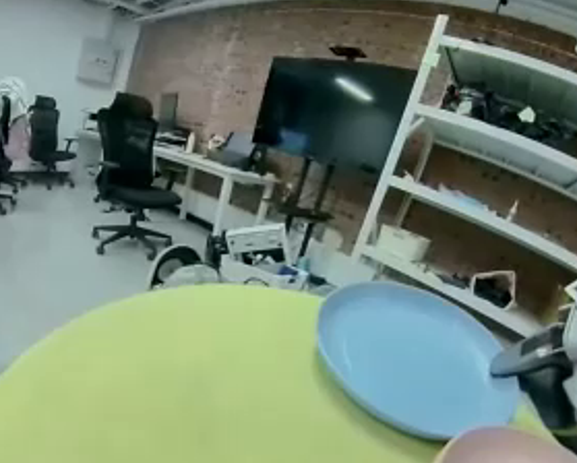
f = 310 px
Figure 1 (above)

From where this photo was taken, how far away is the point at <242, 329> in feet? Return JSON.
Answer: {"result_ft": 1.1}
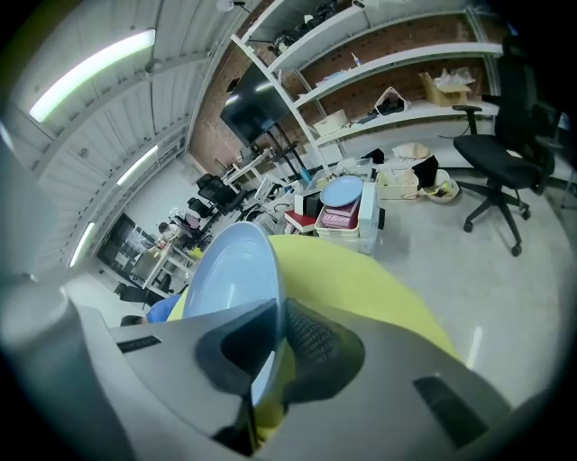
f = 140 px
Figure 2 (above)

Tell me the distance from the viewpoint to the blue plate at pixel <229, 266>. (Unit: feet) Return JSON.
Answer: {"result_ft": 0.6}
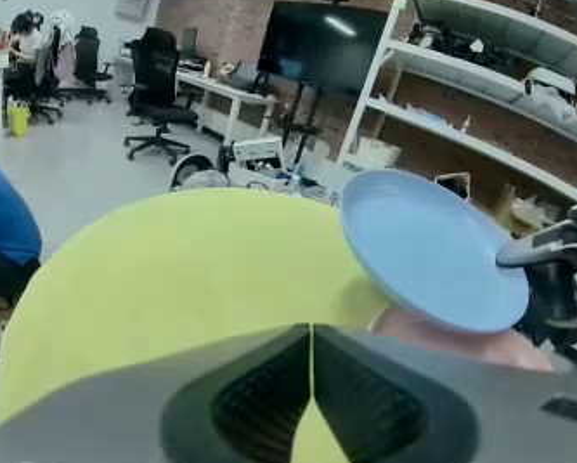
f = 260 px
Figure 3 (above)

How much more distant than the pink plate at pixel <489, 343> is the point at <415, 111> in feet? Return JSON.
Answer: {"result_ft": 3.9}
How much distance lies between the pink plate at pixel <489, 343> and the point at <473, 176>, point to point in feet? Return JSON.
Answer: {"result_ft": 6.8}
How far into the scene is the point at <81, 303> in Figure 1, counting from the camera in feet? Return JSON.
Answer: {"result_ft": 4.9}
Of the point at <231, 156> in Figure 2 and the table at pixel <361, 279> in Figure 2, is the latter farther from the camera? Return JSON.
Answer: {"result": false}
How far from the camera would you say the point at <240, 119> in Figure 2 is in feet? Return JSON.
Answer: {"result_ft": 5.1}
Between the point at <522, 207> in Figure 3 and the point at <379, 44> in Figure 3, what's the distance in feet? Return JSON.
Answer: {"result_ft": 4.5}
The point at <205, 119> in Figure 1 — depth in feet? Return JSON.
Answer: {"result_ft": 11.7}
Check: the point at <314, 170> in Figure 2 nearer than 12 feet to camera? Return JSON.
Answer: {"result": true}
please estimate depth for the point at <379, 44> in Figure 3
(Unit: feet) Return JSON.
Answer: {"result_ft": 4.5}
